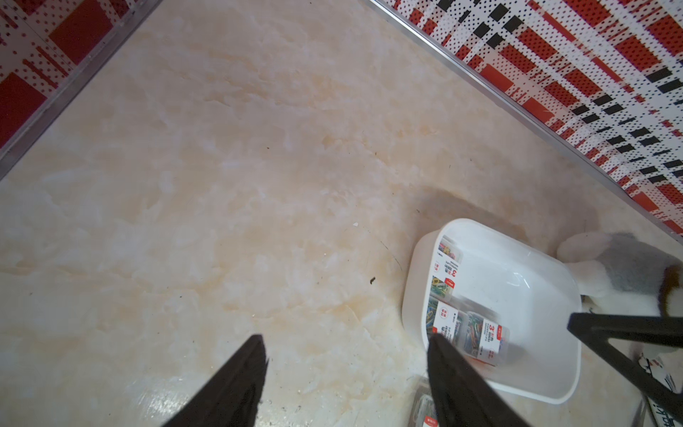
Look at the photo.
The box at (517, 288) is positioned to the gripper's right.
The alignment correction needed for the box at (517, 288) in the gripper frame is 10.7 inches to the right and 7.3 inches down.
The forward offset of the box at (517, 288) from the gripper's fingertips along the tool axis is 8.8 inches.
